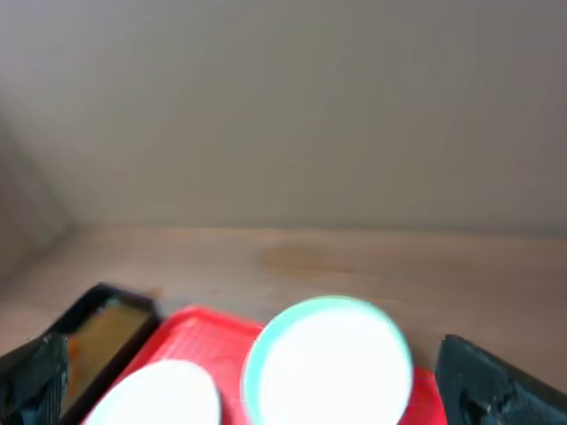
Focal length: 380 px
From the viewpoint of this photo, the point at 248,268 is 25.5 inches away.
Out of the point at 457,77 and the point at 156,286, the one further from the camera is the point at 156,286.
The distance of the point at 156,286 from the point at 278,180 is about 11.5 inches.
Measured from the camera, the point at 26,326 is 27.4 inches away.
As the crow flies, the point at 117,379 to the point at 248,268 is 10.1 inches.
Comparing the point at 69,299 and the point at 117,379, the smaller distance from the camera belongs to the point at 117,379.
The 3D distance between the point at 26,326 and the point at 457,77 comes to 32.4 inches.
